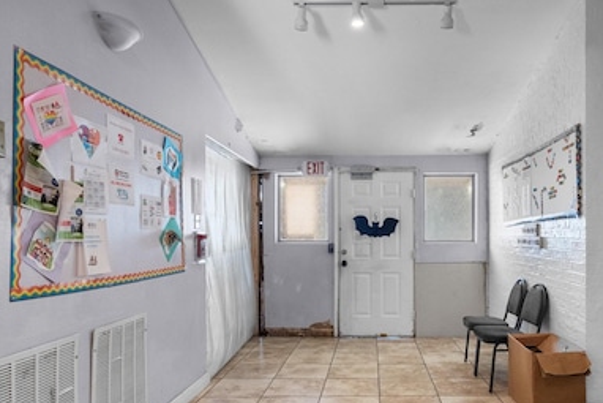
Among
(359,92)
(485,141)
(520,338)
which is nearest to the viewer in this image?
(520,338)

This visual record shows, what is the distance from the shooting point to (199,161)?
3.56m

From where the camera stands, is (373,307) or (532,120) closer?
(532,120)

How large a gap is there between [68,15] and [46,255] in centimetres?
105

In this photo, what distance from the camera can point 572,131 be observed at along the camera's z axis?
2660 mm

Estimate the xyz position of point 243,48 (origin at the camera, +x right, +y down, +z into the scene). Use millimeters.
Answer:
(-388, -1114, 3460)

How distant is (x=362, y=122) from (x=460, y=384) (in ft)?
8.44

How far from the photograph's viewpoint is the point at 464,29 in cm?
300

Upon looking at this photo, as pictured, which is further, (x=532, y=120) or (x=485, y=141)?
(x=485, y=141)

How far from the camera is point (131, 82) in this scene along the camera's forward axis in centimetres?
266

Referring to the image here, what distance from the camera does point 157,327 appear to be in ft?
9.26

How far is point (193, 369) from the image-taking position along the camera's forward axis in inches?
131

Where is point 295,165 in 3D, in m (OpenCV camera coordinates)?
(-0.02, -0.41, 5.33)

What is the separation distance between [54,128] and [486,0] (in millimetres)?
2481

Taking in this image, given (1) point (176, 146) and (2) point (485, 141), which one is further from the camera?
(2) point (485, 141)

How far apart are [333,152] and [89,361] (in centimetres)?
351

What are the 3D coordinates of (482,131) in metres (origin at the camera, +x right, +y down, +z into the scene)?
(1.89, -0.72, 4.41)

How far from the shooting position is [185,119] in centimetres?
331

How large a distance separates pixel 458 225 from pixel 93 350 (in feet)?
13.2

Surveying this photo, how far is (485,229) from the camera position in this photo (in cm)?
492

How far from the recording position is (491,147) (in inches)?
189

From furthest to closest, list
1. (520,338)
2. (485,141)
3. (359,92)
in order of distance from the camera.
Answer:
1. (485,141)
2. (359,92)
3. (520,338)

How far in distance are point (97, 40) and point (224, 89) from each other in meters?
1.67
